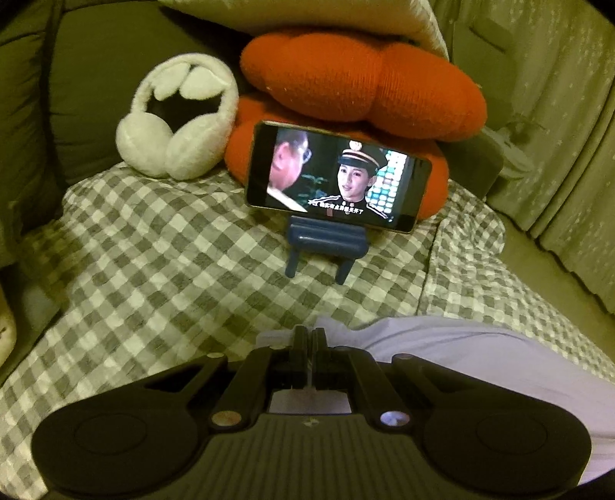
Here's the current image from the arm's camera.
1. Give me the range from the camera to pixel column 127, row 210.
28 centimeters
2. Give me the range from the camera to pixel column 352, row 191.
25 centimeters
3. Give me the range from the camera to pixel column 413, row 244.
35 centimeters
